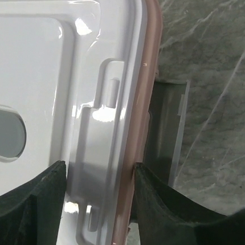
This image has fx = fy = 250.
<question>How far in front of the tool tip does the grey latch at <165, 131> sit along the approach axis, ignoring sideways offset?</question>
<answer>0.021 m.</answer>
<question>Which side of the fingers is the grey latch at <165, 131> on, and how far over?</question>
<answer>Right by 0.041 m.</answer>
